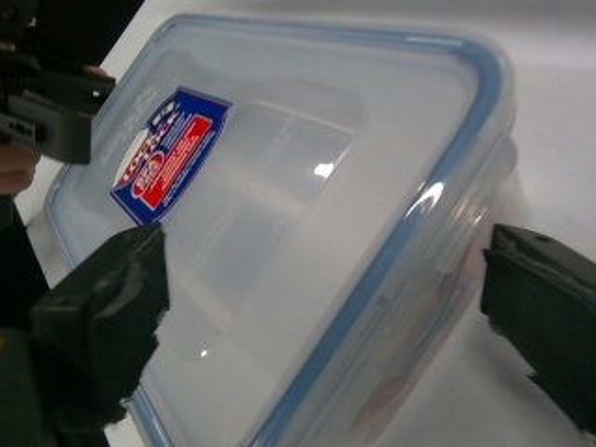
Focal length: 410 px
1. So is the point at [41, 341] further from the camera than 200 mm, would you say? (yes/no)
no
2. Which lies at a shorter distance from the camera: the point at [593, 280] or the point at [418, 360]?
It's the point at [593, 280].
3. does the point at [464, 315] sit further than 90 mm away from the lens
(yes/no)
yes
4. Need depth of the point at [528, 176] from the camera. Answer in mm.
That's 140 mm.
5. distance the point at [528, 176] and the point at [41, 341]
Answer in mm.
Roughly 146 mm in a straight line.
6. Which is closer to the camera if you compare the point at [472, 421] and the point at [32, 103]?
It looks like the point at [472, 421] is nearer.
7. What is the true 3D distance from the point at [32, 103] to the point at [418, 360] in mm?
I'd say 192 mm.
